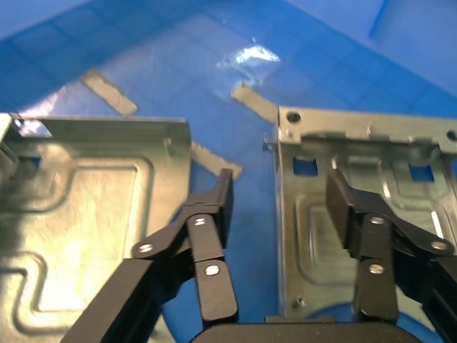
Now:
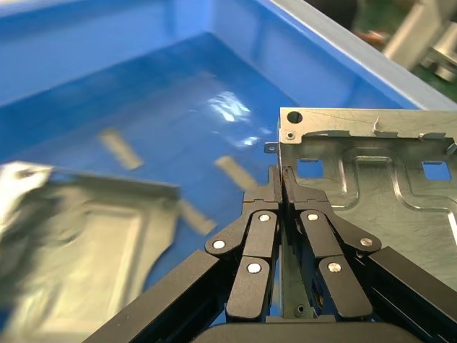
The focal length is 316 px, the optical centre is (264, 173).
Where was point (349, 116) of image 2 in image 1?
moved
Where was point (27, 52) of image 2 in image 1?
out of view
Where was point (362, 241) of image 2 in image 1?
on the gripper
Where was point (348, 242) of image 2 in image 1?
on the gripper
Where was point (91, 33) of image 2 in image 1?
out of view
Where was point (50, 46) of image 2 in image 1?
out of view
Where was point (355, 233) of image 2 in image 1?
on the gripper
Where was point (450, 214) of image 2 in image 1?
moved
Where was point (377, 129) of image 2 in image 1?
moved
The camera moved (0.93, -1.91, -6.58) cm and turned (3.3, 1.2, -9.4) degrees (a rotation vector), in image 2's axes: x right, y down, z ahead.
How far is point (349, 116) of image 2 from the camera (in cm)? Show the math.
Same point in image 1: it moved, so can't triangulate
Estimated depth ~ 17.8 cm
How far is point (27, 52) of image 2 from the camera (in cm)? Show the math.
Same point in image 1: out of view, so can't triangulate
Estimated depth ~ 24.2 cm
